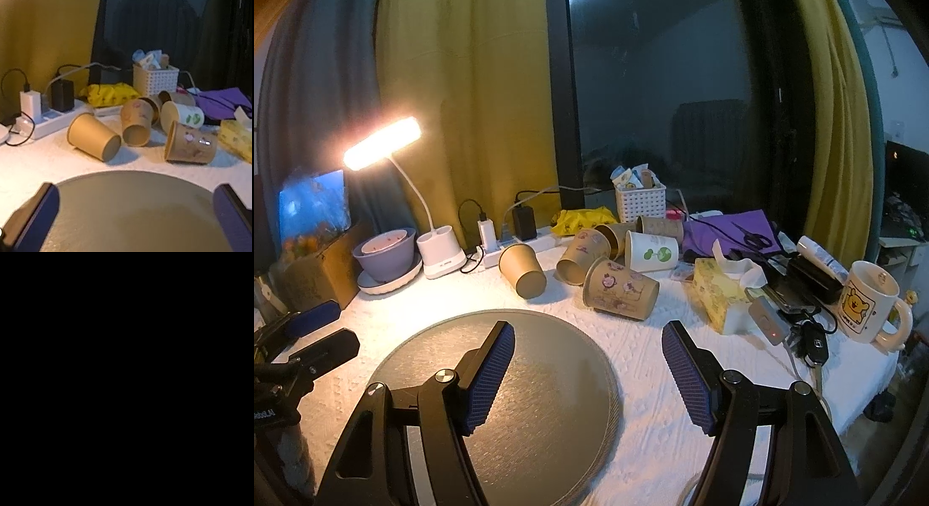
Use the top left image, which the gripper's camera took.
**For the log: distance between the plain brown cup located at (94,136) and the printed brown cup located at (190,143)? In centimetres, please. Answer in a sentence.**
The estimated distance from the printed brown cup located at (190,143) to the plain brown cup located at (94,136) is 16.0 centimetres.

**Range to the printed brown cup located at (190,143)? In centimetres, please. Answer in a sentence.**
The camera sees the printed brown cup located at (190,143) at a depth of 38.3 centimetres.

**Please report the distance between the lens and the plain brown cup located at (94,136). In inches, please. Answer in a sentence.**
The distance from the camera to the plain brown cup located at (94,136) is 15.1 inches.

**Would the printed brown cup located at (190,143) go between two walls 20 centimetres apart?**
yes

